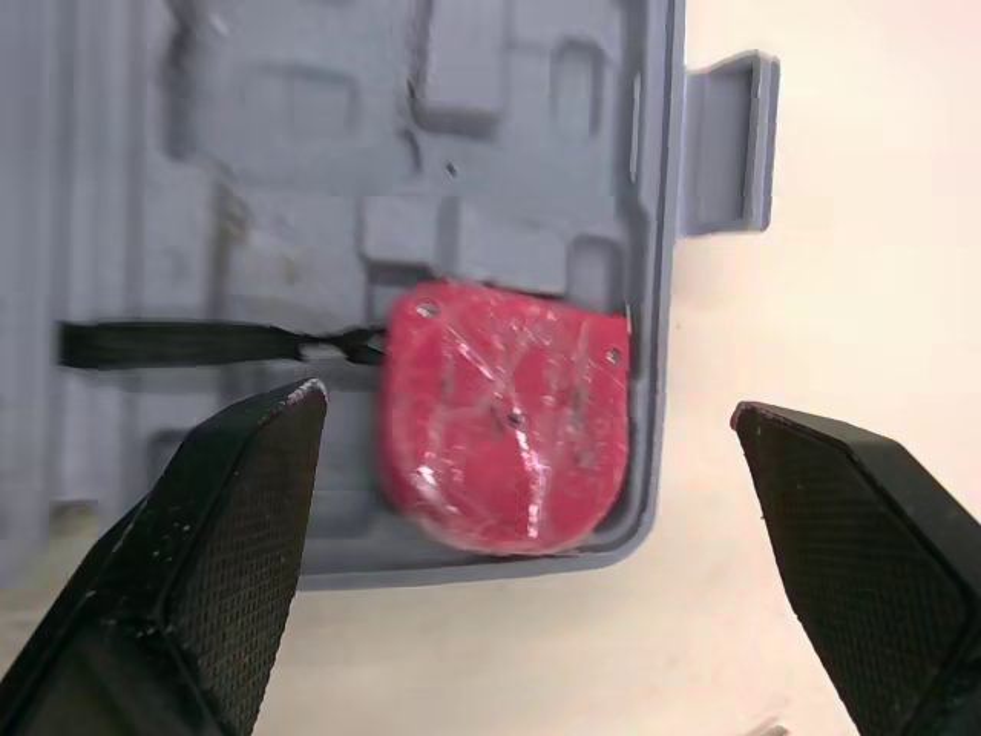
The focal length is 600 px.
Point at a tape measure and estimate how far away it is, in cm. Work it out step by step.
Position in the image: (506, 437)
Endpoints: (487, 553), (519, 293)
Apparent size = √((519 − 487)² + (553 − 293)²) = 262 px
Real size ≈ 5.7 cm
Depth = focal length × real size / apparent size = 600 × 5.7 / 262 = 13.1 cm
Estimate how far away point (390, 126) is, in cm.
13.5
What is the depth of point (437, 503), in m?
0.121
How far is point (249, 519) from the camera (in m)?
0.068
